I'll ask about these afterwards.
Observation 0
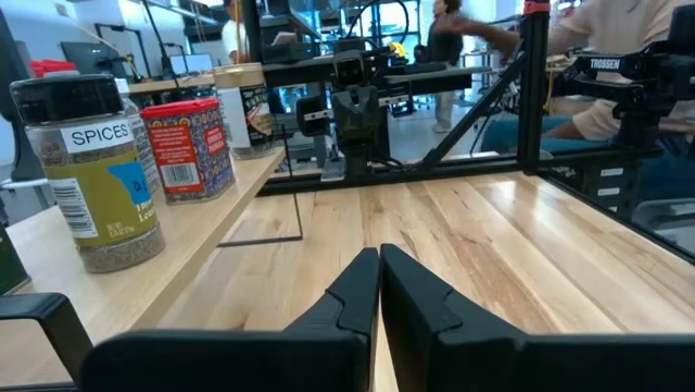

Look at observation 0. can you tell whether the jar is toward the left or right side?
Left

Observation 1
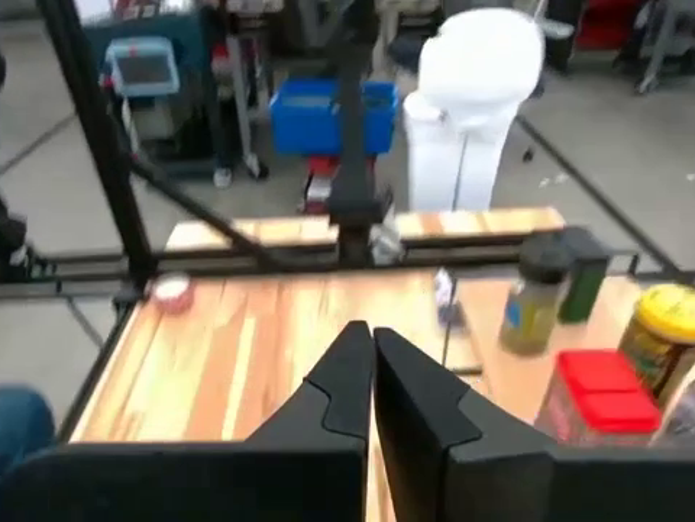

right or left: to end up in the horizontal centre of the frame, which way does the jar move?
Left

